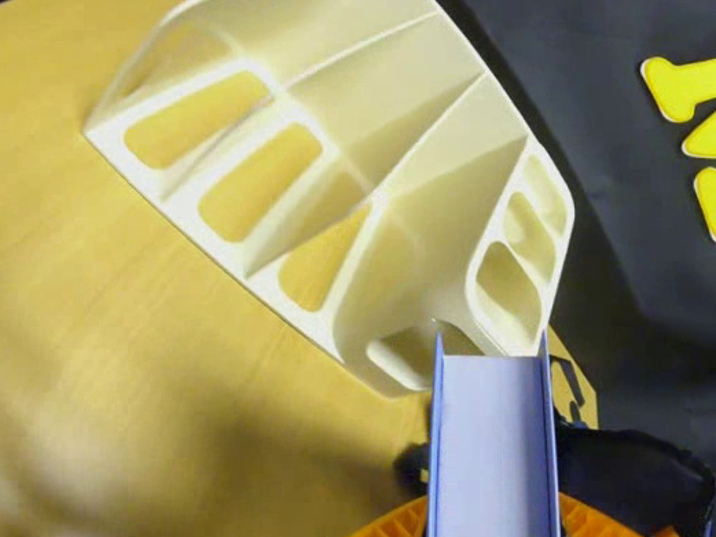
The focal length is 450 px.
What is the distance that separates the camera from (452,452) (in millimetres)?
109

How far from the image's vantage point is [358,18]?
34.4cm

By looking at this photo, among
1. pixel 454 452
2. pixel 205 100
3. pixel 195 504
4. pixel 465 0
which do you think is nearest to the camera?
pixel 454 452

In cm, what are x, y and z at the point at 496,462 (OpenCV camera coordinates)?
(3.5, 6.0, 10.2)

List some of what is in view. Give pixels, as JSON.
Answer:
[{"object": "cream bookshelf", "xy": [337, 165]}, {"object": "desk", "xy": [35, 398]}]

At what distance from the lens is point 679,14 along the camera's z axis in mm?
365

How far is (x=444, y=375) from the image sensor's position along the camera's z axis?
0.421ft

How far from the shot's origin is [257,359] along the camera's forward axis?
30.2 centimetres

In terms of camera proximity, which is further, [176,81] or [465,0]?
[465,0]

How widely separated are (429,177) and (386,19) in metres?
0.19

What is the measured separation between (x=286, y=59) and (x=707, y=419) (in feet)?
3.18

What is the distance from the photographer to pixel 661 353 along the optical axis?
65.9 cm

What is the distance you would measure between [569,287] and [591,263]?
0.234ft

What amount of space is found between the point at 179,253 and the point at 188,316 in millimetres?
50

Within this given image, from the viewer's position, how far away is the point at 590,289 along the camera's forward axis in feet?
2.17

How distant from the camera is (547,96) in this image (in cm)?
51.1

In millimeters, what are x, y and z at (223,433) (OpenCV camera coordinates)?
(-93, 112, 253)

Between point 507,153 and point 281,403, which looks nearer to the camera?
point 281,403
